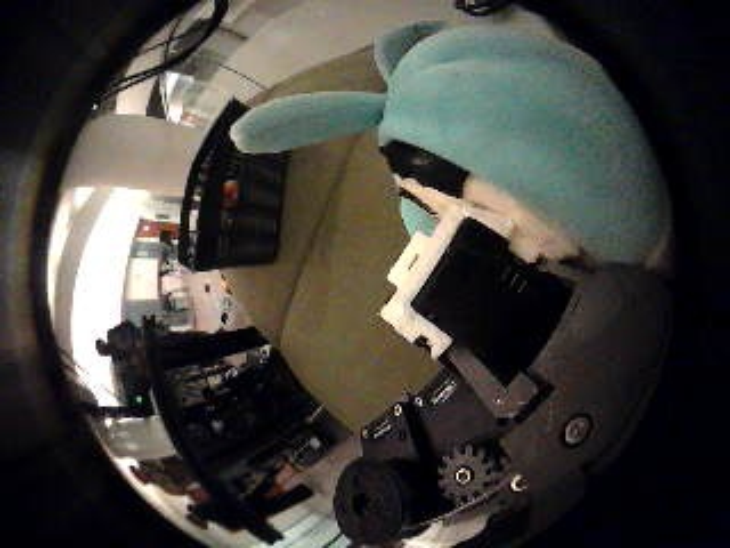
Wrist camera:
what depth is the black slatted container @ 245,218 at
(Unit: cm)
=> 21.6 cm
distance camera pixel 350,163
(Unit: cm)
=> 22.4 cm
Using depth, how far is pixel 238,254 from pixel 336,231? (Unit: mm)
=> 151 mm
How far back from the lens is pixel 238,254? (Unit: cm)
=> 21.8 cm
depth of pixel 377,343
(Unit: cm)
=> 20.1 cm
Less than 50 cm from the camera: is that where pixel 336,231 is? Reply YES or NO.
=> YES
